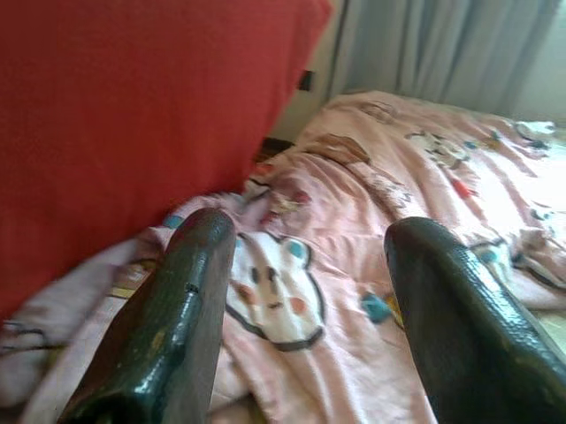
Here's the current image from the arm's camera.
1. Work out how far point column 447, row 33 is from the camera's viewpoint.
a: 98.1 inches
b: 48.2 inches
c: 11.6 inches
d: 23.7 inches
b
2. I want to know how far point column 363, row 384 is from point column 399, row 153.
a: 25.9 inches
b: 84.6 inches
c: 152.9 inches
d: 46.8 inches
a
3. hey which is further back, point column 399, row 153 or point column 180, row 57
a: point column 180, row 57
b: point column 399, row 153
b
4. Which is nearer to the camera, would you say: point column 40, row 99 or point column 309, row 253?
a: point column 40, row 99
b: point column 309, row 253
a
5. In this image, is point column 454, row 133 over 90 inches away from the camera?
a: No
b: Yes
a
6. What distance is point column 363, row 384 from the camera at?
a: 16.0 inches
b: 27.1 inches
a
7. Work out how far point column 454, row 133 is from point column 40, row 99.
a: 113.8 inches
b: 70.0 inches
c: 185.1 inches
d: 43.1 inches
d
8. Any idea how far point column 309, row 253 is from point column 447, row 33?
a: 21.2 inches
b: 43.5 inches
b
